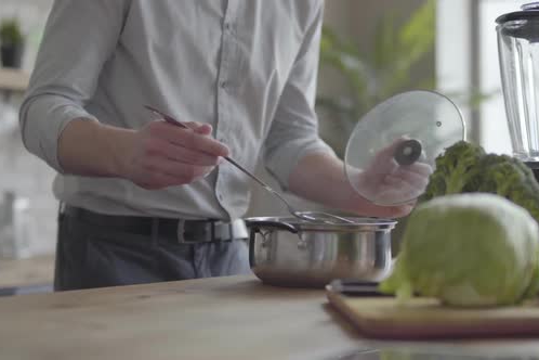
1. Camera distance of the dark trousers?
7.0 feet.
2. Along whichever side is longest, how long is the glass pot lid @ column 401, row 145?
0.6 feet.
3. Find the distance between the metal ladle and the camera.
6.1 feet.
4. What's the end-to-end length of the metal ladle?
1.2 feet.
